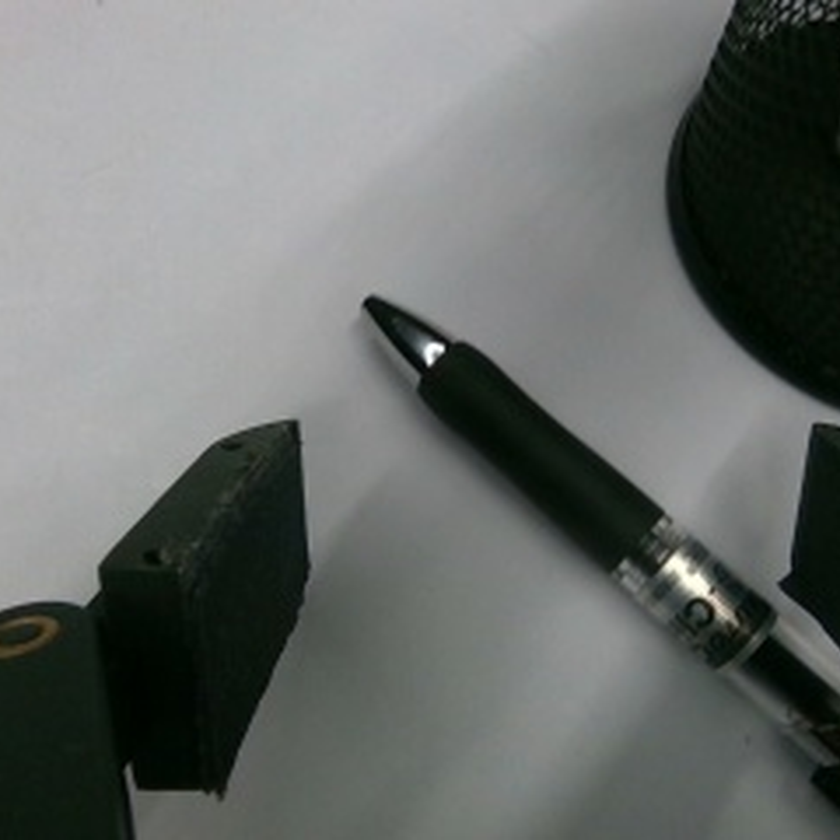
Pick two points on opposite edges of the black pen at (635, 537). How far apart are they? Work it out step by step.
Real span ~ 1.1 cm
Edges: (607, 568), (660, 512)
Apparent span = sqrt((660 - 607)**2 + (568 - 512)**2) = 77 px
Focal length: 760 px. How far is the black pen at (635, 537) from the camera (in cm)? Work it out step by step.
Distance from the camera = focal length * real span / apparent span = 760 * 1.1 / 77 = 10.9 cm
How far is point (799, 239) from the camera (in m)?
0.11
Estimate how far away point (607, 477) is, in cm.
10.6
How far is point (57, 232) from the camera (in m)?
0.13
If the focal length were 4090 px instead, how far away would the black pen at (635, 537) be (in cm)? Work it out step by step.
Distance from the camera = focal length * real span / apparent span = 4090 * 1.1 / 77 = 58.4 cm
